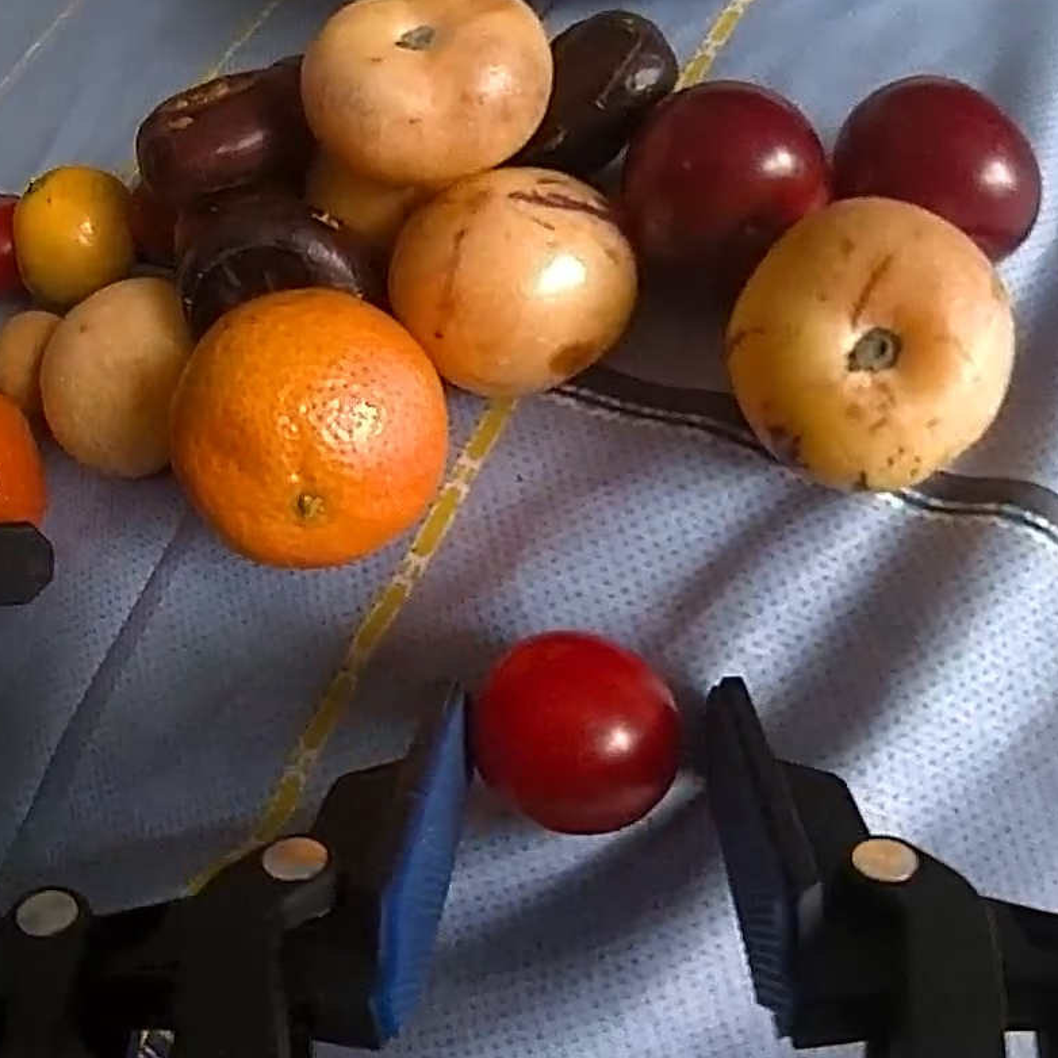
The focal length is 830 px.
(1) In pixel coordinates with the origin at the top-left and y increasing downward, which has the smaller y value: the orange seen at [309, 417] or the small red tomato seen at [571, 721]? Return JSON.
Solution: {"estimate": "the orange"}
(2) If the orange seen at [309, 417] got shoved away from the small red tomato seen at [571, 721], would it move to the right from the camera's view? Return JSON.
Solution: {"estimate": "no"}
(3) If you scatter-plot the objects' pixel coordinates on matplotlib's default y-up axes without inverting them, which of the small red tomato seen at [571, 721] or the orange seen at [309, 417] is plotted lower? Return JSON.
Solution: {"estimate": "the orange"}
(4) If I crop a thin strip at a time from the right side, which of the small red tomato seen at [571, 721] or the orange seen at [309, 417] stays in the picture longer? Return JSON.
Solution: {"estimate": "the orange"}
